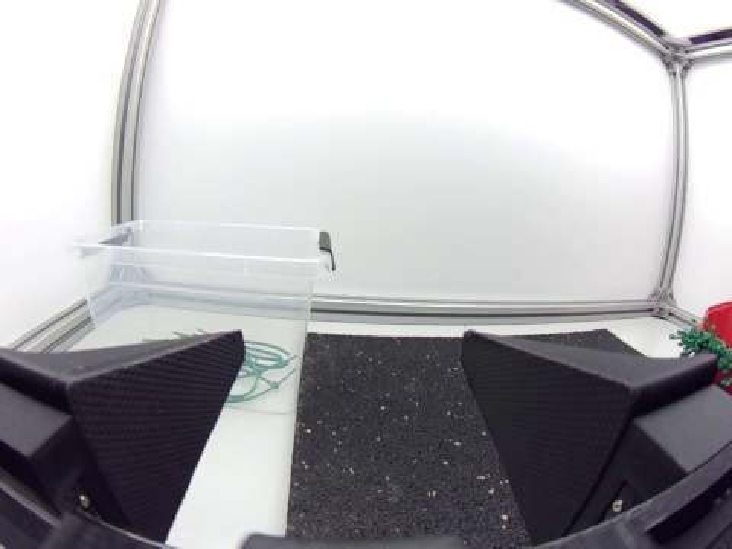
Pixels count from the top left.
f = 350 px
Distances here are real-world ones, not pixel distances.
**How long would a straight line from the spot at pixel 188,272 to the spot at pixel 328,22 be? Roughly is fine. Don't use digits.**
twenty-one inches

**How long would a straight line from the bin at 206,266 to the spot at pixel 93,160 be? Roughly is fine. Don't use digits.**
sixteen inches

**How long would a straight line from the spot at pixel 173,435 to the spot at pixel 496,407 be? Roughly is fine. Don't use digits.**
three inches

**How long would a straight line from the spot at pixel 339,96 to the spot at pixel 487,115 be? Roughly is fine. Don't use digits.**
eleven inches

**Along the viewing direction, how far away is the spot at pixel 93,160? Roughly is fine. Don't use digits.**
seventeen inches

